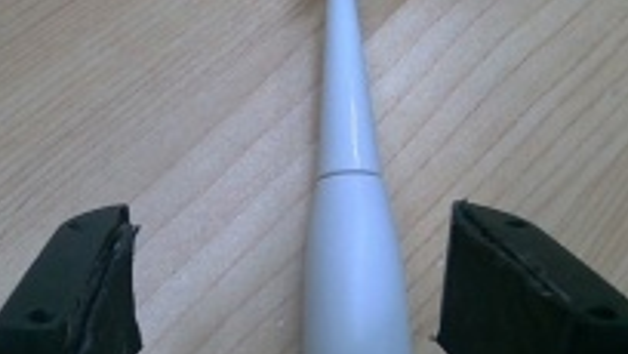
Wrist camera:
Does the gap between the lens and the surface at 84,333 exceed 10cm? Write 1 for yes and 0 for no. 0
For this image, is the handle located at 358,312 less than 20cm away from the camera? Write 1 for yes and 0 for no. 1
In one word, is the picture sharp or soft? Soft
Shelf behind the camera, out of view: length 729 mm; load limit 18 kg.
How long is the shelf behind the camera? 729 mm
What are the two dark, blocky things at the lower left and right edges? Gripper fingers
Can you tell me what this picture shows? A smooth, pale bluish-white tapered object lies on a light wood-grain surface between two dark gripper fingers.
